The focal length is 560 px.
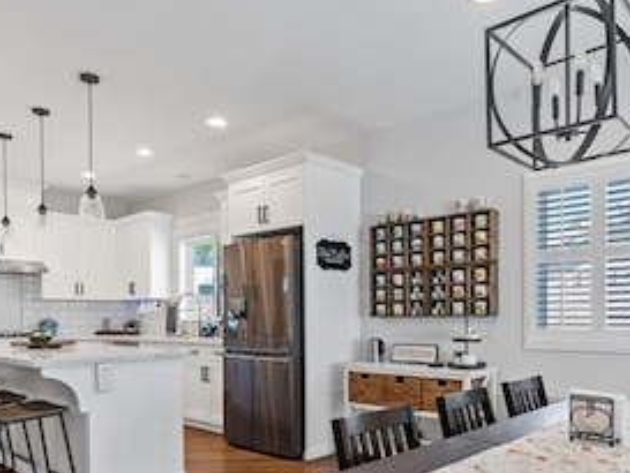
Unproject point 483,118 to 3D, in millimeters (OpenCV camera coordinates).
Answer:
(1221, -799, 4096)

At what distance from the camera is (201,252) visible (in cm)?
669

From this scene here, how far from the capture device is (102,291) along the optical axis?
6870mm

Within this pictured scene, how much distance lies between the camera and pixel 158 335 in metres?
6.83

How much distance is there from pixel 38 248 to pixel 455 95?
4843mm

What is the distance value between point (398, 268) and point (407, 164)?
0.84 meters

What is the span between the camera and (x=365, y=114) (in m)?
4.46

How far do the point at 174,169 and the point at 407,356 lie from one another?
3.36m

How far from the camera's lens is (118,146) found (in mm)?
5273

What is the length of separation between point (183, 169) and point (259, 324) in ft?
7.77

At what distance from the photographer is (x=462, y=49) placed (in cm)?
345

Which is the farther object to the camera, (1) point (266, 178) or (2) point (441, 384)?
(1) point (266, 178)

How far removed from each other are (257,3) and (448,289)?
227 centimetres

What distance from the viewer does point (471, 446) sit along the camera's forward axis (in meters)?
1.63

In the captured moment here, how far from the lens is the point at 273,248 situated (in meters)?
4.42

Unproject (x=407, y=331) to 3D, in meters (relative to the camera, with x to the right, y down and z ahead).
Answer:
(0.76, 0.80, 4.40)

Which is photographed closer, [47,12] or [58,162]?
[47,12]

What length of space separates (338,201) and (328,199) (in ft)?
0.37

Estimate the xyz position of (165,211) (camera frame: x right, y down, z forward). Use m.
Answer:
(-1.86, -0.25, 7.22)

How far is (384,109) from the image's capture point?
172 inches

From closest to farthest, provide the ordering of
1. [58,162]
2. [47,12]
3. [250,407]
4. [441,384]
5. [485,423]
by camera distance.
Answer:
[485,423] < [47,12] < [441,384] < [250,407] < [58,162]

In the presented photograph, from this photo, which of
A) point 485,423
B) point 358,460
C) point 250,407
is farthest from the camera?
point 250,407

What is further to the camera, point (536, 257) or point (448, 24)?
point (536, 257)
